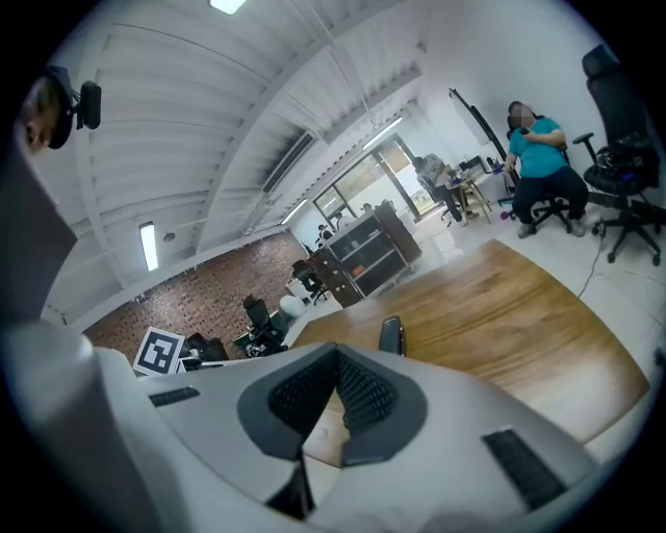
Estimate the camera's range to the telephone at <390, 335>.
About 1.0 ft.
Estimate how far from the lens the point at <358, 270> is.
I'd estimate 6.2 ft.
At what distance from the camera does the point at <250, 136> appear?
Approximately 4.5 ft.
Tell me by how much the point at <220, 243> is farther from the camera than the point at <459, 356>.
Around 9.8 ft deeper.
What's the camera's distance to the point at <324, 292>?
Roughly 12.1 ft from the viewpoint.
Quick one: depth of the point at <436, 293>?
It's 1.3 ft away.
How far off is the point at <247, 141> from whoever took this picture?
Roughly 4.6 ft from the viewpoint.
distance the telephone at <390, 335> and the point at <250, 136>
7.3 ft or so.
